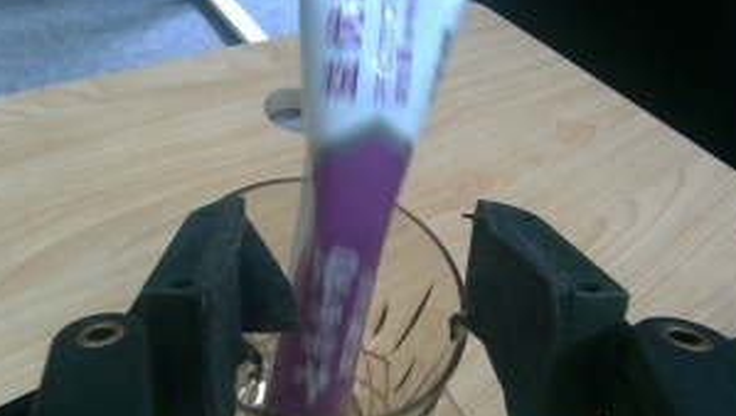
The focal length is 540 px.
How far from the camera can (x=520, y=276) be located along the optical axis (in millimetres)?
88

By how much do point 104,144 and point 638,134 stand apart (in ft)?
1.214

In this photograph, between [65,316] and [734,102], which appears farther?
[734,102]

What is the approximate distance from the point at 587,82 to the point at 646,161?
9.5cm

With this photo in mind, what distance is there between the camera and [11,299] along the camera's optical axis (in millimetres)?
217

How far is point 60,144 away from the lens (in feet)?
0.939

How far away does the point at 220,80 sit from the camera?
0.358m

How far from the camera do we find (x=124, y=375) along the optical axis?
59 mm

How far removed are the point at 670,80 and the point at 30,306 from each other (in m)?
1.141

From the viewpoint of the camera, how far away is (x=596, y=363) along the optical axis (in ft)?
0.260

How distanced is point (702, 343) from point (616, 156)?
0.346 m

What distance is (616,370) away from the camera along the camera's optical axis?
76 mm

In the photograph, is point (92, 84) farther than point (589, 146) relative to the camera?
No

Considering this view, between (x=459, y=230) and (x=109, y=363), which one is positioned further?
(x=459, y=230)

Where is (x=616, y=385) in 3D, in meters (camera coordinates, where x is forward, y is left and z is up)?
(0.076, -0.034, -0.024)

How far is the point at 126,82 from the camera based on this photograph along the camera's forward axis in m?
0.336

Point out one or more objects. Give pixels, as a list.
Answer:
- clear glass mug (422, 301)

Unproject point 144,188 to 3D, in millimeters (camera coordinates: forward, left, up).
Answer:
(277, 121, 11)
